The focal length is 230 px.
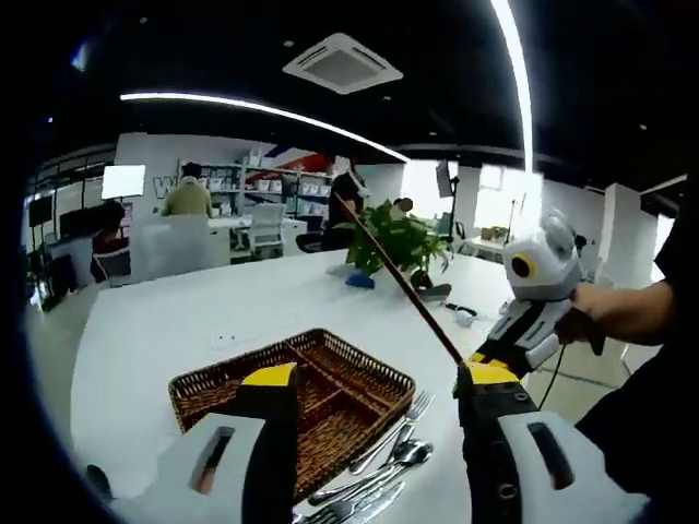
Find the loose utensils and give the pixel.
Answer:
(407, 453)

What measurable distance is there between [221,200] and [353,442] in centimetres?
454.6

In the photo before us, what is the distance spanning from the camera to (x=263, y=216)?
2.452 m

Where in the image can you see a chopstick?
[399, 273]

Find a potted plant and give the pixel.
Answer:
(399, 235)

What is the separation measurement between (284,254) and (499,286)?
243.2cm

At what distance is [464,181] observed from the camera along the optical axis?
4632 millimetres

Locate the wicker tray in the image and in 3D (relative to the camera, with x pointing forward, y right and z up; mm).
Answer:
[217, 388], at (297, -268, -209)

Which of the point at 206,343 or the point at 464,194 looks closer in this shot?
the point at 206,343

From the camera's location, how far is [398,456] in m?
0.242

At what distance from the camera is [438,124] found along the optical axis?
11.155ft

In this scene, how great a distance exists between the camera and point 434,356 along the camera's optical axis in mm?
504

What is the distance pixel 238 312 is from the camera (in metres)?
0.582

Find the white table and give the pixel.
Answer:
(164, 317)

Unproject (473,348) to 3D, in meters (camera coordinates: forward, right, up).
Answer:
(0.535, 0.268, -0.210)

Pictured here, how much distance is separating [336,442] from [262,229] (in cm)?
263.0

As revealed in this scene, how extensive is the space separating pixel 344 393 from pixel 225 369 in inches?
8.55

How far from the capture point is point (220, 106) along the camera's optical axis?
2.589 m

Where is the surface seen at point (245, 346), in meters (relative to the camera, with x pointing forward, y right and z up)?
(0.444, -0.284, -0.177)

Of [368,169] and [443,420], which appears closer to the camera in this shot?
[443,420]

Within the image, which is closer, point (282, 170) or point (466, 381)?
point (466, 381)

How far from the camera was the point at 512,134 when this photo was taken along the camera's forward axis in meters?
2.916
